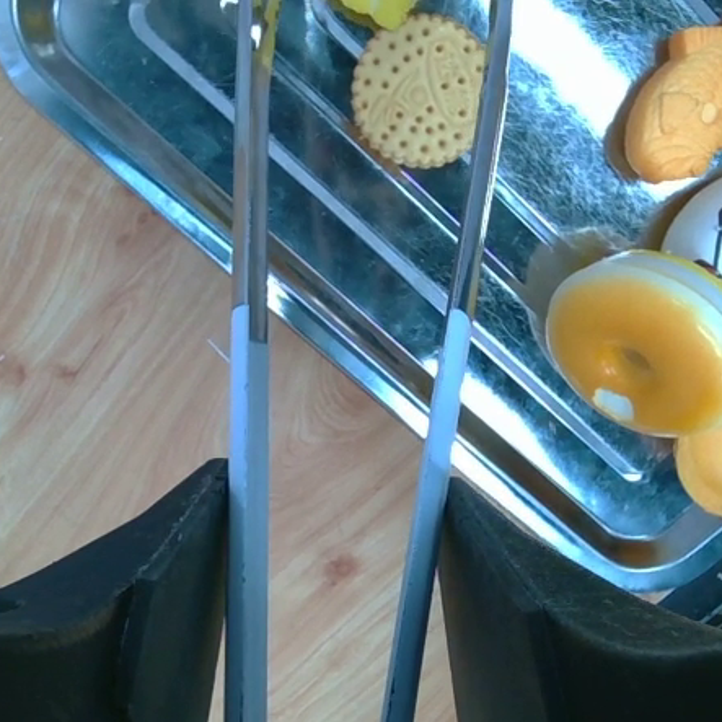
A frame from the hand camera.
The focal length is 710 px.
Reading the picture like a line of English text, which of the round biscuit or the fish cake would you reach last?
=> The fish cake.
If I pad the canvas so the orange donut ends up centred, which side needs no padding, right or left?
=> Left.
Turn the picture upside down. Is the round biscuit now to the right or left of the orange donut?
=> Right.
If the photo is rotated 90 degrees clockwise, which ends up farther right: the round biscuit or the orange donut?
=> The round biscuit.
